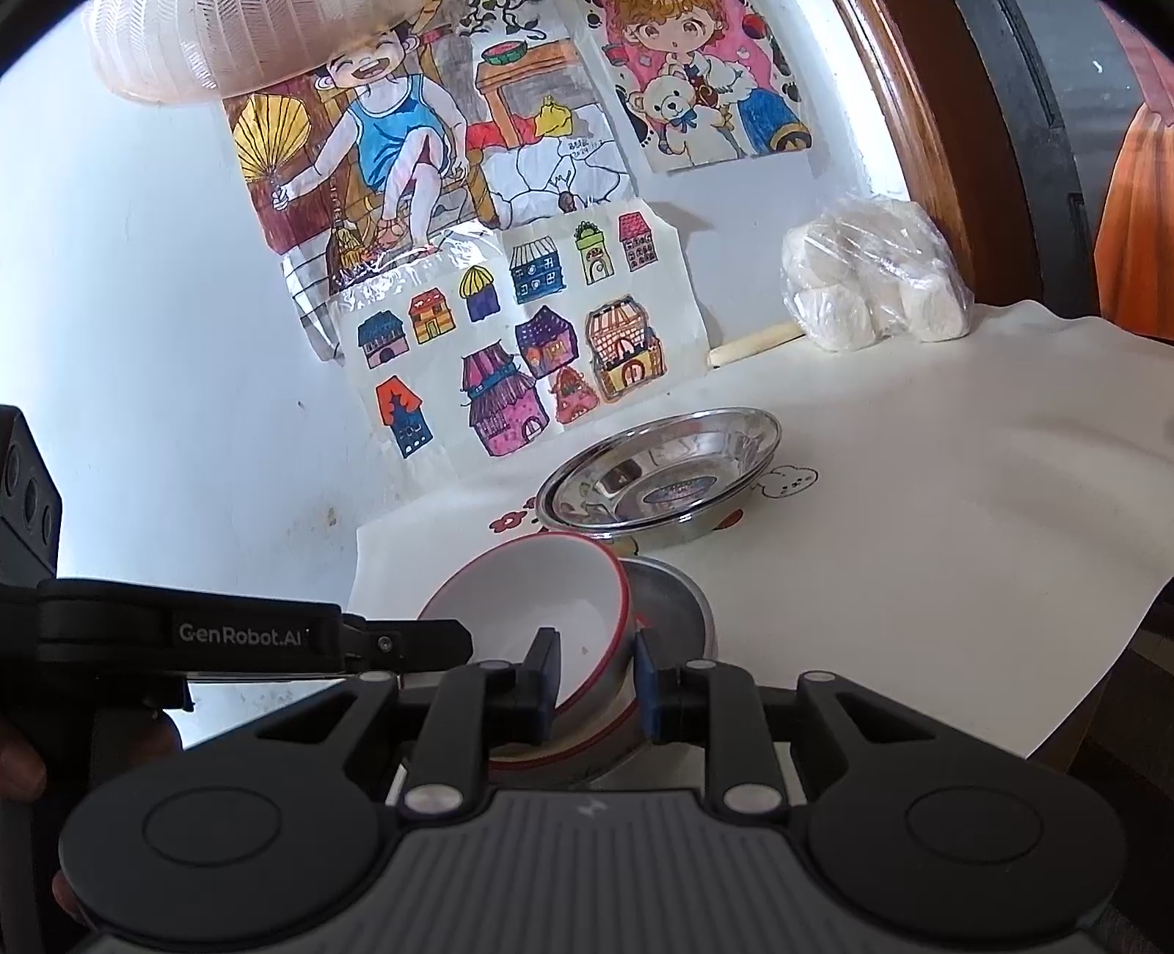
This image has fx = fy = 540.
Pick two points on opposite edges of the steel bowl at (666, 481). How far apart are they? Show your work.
Actual span ≈ 15.1 cm
Edges: (541, 521), (776, 448)
Span in pixels = √((776 − 541)² + (521 − 448)²) = 246 px
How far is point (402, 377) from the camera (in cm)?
51.0
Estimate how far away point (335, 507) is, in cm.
52.9
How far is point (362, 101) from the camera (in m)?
0.393
